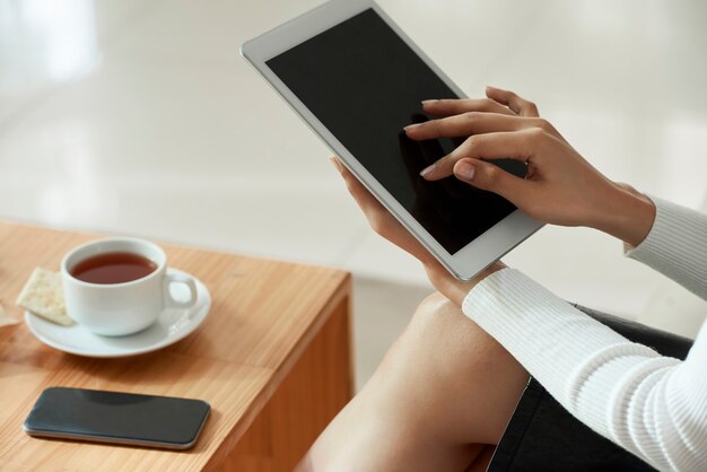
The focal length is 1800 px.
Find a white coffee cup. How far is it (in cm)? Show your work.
Pixel: (124, 295)
Edge pixels: (63, 291), (195, 288)
Apparent size = √((195 − 63)² + (291 − 288)²) = 132 px
Actual size ≈ 10.7 cm
Depth = focal length × actual size ÷ apparent size = 1800 × 10.7 ÷ 132 = 145.9 cm
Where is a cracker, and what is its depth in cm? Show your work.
Pixel: (45, 297)
Edge pixels: (32, 272), (63, 325)
Apparent size = √((63 − 32)² + (325 − 272)²) = 61 px
Actual size ≈ 5.2 cm
Depth = focal length × actual size ÷ apparent size = 1800 × 5.2 ÷ 61 = 153.4 cm
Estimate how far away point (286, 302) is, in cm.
155.3
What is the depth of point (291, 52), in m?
1.370
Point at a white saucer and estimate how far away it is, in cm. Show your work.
Pixel: (131, 342)
Edge pixels: (43, 342), (208, 311)
Apparent size = √((208 − 43)² + (342 − 311)²) = 168 px
Actual size ≈ 13.7 cm
Depth = focal length × actual size ÷ apparent size = 1800 × 13.7 ÷ 168 = 146.8 cm
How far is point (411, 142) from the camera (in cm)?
137.9
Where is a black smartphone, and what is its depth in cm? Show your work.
Pixel: (116, 417)
Edge pixels: (28, 414), (204, 421)
Apparent size = √((204 − 28)² + (421 − 414)²) = 176 px
Actual size ≈ 13.5 cm
Depth = focal length × actual size ÷ apparent size = 1800 × 13.5 ÷ 176 = 138.1 cm
